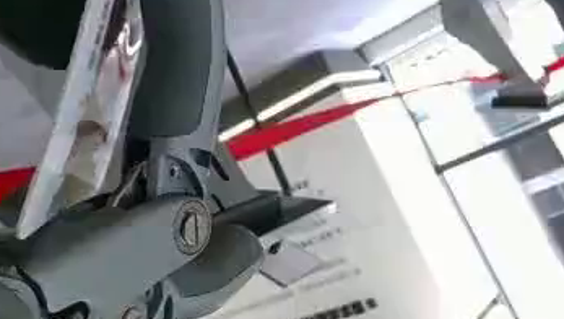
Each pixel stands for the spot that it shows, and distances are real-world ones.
Operator: How far is the point at (524, 209) to the point at (377, 207)?
Robot: 3.1ft
Operator: Estimate the distance that separates the point at (384, 158) and the point at (441, 244).
Robot: 2.1ft
Operator: Calculate the distance from the point at (498, 298) to the point at (413, 259).
Robot: 2.4ft
